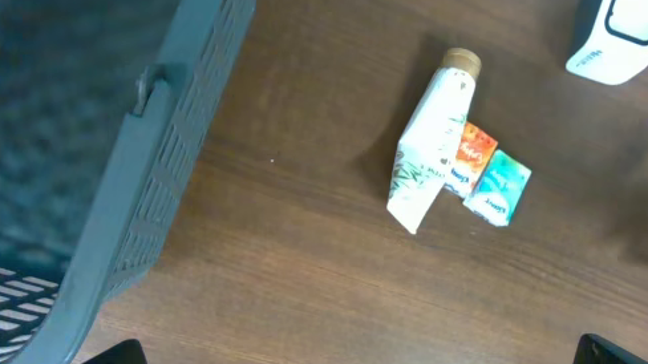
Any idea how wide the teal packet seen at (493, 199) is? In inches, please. 1.9 in.
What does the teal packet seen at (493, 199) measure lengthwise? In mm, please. 77 mm.
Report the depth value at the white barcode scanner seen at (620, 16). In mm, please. 511 mm.
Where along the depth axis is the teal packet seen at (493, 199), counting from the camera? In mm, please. 488 mm.
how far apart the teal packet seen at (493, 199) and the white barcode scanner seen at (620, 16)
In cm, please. 27.4 cm.
